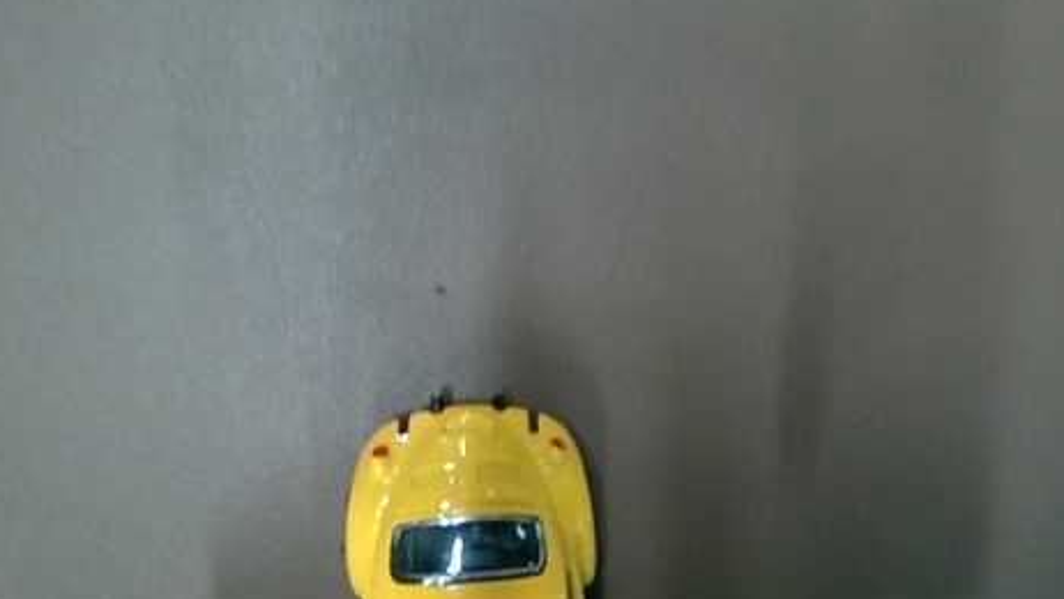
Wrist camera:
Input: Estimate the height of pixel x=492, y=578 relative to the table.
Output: 3.6 cm
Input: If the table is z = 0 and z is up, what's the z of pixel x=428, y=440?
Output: 2.1 cm
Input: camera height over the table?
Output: 17.6 cm
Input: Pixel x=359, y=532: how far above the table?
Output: 2.2 cm
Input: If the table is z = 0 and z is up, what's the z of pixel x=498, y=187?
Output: 0.0 cm
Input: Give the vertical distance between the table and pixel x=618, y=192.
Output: 0.0 cm
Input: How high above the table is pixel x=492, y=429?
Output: 2.0 cm
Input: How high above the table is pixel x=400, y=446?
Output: 1.7 cm
